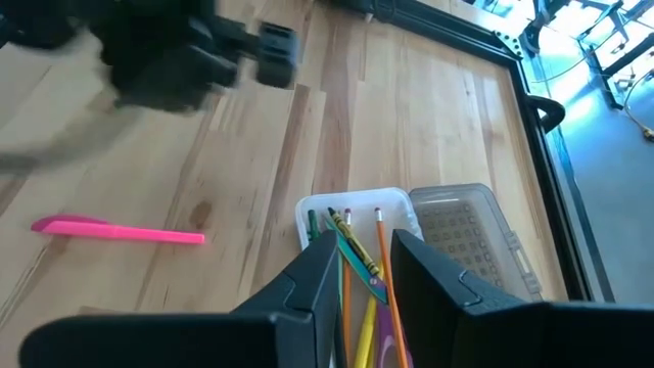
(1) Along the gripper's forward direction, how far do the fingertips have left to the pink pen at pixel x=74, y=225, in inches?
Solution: 6.2
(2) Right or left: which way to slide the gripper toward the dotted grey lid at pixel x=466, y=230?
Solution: right
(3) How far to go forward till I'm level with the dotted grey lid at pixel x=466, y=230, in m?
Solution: 0.281
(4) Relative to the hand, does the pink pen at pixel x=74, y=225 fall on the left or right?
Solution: left
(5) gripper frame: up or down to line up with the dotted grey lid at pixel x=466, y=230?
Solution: down
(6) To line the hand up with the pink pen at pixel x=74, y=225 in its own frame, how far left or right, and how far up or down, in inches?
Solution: left by 9.3; down by 3.1
